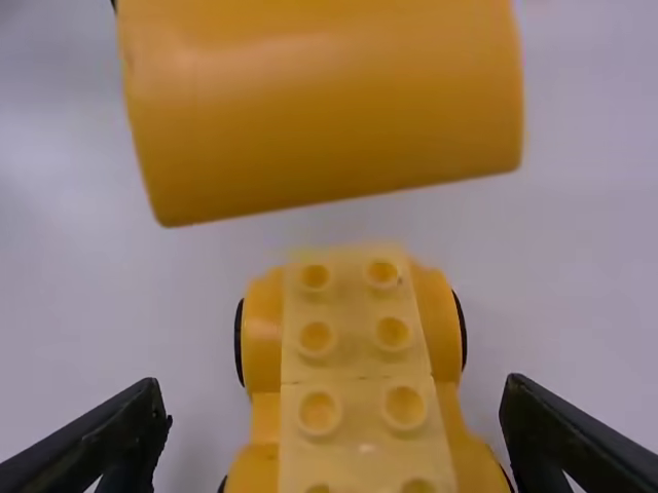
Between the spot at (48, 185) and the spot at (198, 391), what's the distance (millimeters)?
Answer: My estimate is 146 mm.
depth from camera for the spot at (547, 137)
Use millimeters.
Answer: 210 mm.
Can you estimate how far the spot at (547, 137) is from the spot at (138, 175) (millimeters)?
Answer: Somewhere around 212 mm.
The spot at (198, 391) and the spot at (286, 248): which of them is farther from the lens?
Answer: The spot at (286, 248) is the farther one.
